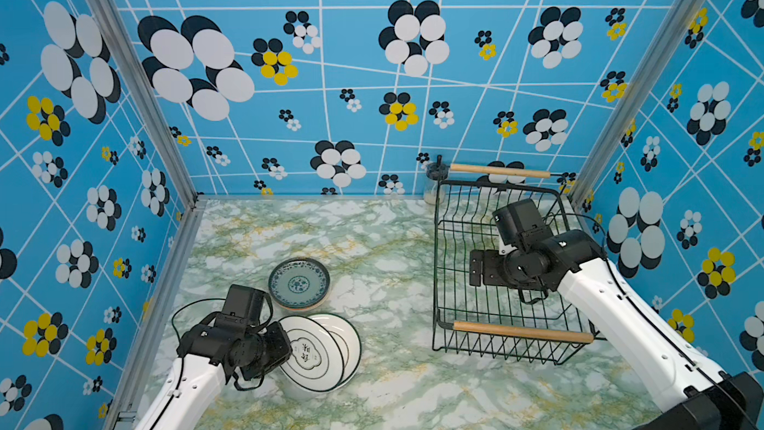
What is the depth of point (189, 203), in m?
1.249
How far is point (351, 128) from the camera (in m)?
1.088
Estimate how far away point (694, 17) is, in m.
0.826
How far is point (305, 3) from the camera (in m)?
0.850
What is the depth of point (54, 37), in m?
0.716
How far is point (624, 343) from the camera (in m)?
0.476
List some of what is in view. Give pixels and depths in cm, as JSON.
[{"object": "wooden rack handle", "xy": [492, 170], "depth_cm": 101.5}, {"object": "glass jar with black lid", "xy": [436, 172], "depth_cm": 115.6}]
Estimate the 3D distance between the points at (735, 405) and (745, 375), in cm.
3.8
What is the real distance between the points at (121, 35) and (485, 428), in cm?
112.5
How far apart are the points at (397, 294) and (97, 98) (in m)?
0.796
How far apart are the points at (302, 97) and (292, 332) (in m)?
0.577
